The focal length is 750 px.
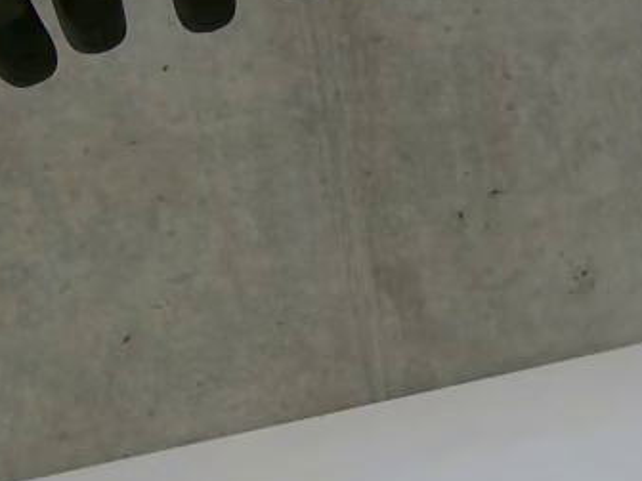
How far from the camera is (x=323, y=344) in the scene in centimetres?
66.0

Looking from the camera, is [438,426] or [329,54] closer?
[438,426]

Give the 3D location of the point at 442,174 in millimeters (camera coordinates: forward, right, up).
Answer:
(675, 109, 59)

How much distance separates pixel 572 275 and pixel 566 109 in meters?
0.154

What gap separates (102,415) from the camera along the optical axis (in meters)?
0.626

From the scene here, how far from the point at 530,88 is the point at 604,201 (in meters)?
0.128

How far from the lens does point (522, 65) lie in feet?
2.253

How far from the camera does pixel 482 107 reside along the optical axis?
2.233ft

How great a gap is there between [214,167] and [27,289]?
0.184m

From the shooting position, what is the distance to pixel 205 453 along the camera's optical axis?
60.5 centimetres

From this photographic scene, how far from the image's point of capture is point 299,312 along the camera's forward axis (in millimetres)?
655

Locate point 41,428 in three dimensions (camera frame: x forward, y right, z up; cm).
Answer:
(61.7, -23.3, -15.7)

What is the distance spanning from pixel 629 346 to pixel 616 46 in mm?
284

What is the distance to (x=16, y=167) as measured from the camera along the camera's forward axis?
60.7 cm

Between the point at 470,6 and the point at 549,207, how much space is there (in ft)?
0.640

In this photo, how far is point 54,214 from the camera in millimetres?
614

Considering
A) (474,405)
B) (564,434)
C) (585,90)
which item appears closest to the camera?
(564,434)

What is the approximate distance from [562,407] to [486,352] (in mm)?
128

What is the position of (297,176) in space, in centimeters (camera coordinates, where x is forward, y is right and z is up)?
(65.1, -2.1, 5.5)

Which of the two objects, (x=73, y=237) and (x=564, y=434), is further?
(x=73, y=237)

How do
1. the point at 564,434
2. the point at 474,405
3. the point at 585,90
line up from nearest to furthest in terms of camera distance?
the point at 564,434, the point at 474,405, the point at 585,90

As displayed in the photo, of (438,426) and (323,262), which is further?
(323,262)

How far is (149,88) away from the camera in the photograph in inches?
24.62
